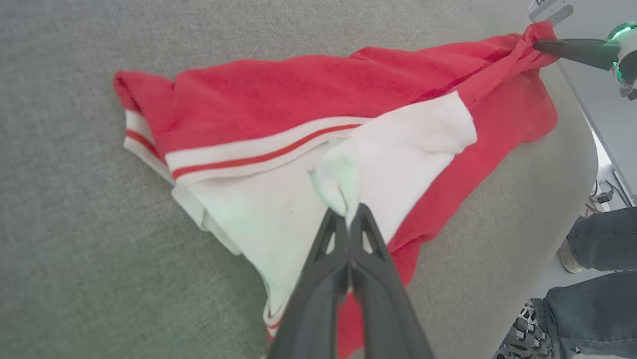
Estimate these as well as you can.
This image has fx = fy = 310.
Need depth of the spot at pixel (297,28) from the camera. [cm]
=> roughly 25.0 cm
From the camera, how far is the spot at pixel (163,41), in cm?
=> roughly 19.4 cm
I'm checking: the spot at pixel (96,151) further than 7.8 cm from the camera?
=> yes
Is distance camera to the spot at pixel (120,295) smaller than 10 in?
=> yes
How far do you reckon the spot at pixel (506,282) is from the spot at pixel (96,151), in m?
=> roughly 0.325 m
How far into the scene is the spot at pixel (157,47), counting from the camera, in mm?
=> roughly 191 mm
